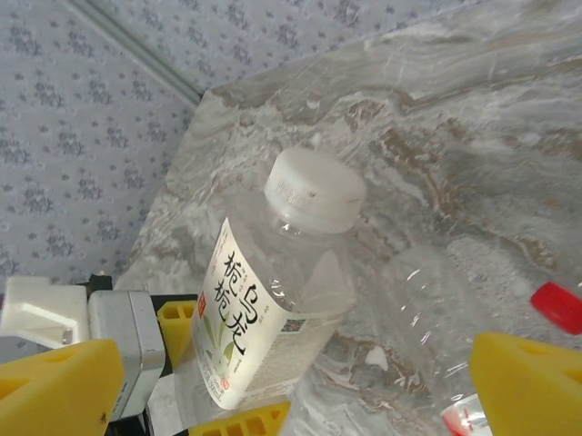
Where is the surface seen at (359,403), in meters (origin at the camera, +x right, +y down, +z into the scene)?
(0.057, 0.158, 0.301)

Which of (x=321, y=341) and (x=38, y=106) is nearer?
(x=321, y=341)

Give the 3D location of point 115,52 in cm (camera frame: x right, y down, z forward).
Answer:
(-34.5, -32.6, 68.9)

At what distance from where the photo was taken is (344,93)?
48.6 cm

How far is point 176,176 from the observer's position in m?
0.678

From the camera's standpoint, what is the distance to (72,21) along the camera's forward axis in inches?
24.84

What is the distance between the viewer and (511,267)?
27.6cm

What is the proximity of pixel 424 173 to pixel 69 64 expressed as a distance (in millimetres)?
643

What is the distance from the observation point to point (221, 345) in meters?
0.169

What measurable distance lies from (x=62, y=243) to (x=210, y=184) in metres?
0.300

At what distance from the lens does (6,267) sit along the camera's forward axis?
57.7 centimetres

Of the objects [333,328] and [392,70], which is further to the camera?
[392,70]

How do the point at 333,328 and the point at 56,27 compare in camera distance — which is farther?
the point at 56,27

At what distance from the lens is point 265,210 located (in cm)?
15.8

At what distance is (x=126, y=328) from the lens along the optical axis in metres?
0.140

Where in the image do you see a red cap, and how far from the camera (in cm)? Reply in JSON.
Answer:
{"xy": [556, 305], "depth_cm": 21.3}

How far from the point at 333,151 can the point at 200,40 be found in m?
0.389

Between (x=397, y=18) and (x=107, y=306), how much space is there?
0.505 m
